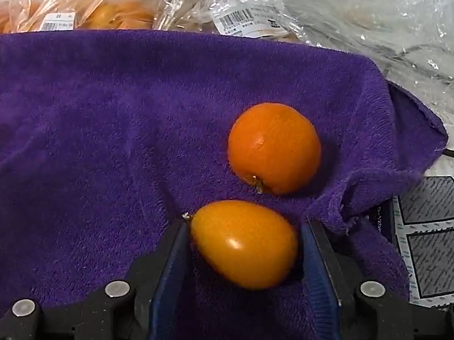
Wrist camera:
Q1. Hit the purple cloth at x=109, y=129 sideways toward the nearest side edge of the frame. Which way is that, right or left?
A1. left

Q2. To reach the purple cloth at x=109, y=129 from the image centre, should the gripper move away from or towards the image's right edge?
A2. away from

